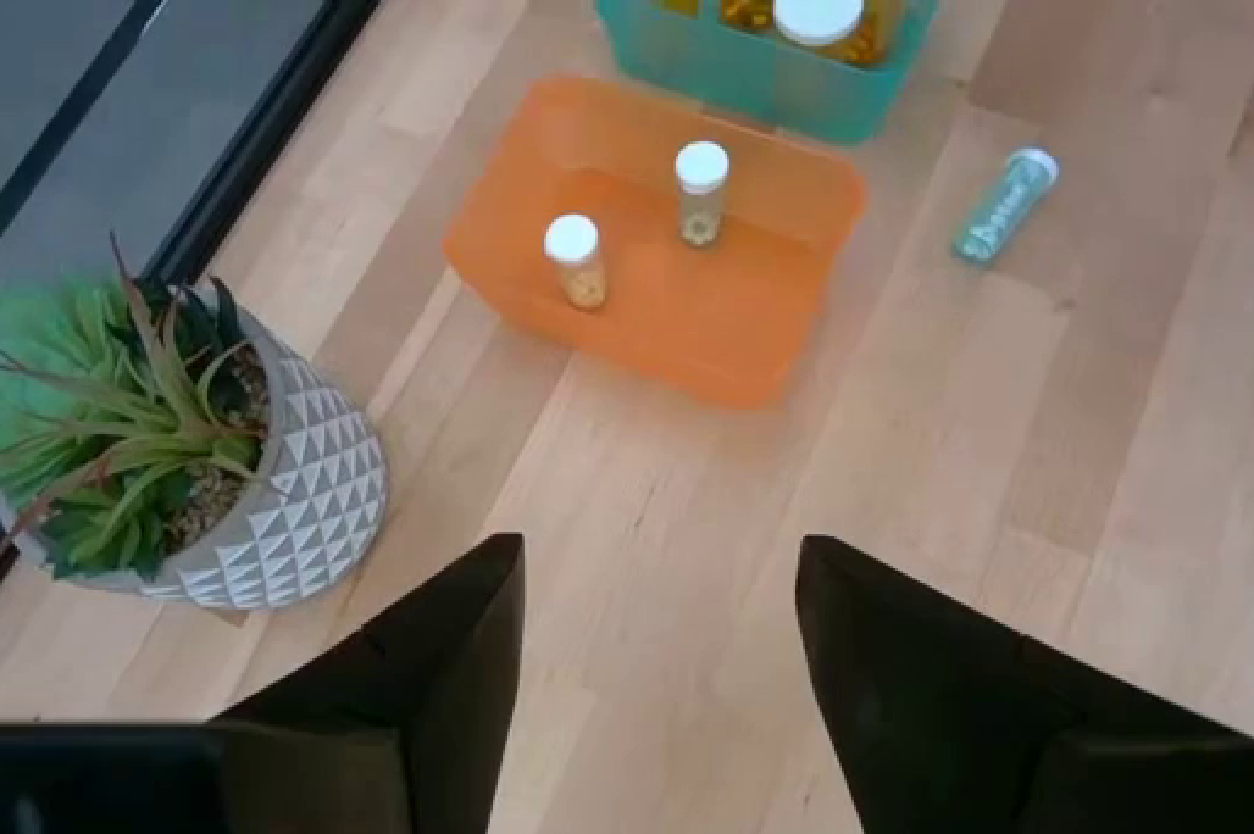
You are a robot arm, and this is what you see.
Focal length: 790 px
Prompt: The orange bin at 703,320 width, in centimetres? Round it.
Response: The span of the orange bin at 703,320 from edge to edge is 13 cm.

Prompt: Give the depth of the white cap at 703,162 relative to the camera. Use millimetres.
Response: From where the picture was taken, the white cap at 703,162 is about 399 mm away.

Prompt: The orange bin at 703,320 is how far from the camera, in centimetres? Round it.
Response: From where the picture was taken, the orange bin at 703,320 is about 44 cm away.

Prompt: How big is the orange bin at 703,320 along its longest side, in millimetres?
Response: Measured along its longest side, the orange bin at 703,320 is about 196 mm.

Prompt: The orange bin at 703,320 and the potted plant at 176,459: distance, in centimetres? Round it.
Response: A straight line from the orange bin at 703,320 to the potted plant at 176,459 would be 27 cm long.

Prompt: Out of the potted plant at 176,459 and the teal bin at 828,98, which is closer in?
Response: From the camera's viewpoint, the closer of the potted plant at 176,459 and the teal bin at 828,98 is the potted plant.

